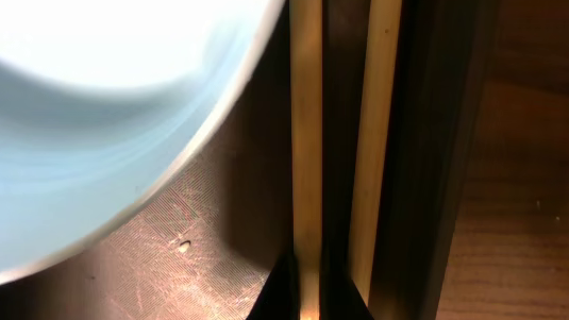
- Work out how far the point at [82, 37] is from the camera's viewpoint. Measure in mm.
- Approximately 86 millimeters
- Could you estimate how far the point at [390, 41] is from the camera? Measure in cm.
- Approximately 8.0 centimeters
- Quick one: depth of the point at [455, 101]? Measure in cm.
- Approximately 8.8 centimeters
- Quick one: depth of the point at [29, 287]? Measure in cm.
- Approximately 10.4 centimeters
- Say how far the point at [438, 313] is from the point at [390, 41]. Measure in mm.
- Approximately 81 millimeters
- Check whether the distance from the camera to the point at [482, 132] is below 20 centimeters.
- Yes
